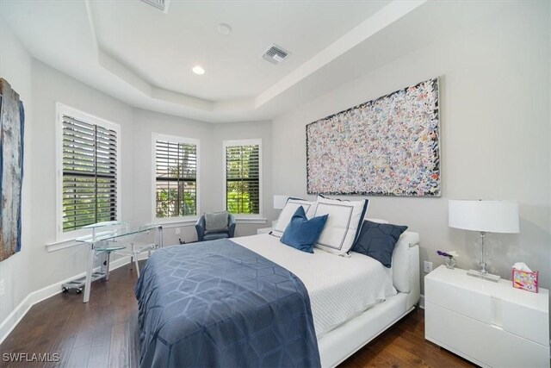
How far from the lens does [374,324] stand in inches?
65.4

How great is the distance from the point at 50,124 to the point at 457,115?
422cm

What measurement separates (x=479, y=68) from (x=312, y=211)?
195cm

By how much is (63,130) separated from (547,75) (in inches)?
181

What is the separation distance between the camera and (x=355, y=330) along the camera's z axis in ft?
5.02

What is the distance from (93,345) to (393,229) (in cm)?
258

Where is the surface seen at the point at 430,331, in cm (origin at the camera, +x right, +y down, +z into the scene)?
(117, 112, 171)

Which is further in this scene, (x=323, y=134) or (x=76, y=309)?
(x=323, y=134)

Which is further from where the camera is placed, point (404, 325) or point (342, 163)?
point (342, 163)

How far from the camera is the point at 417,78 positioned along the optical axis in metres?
2.27

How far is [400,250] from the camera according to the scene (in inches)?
77.5

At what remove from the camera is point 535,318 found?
1287mm

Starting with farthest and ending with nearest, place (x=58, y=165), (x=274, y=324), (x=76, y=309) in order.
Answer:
(x=58, y=165) > (x=76, y=309) > (x=274, y=324)

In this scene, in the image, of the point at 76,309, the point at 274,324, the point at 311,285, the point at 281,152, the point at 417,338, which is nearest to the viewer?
the point at 274,324

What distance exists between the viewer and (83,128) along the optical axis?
2965 mm

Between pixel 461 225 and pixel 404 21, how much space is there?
1.71 meters

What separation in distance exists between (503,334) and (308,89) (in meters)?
2.99

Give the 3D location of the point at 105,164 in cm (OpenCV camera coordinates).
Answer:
(-249, -29, 330)

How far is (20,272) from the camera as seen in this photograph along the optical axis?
2.18m

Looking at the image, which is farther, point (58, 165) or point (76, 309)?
point (58, 165)

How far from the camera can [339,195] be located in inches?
119

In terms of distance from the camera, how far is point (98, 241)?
2.61 m

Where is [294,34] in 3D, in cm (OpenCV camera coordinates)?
(19, -152, 229)
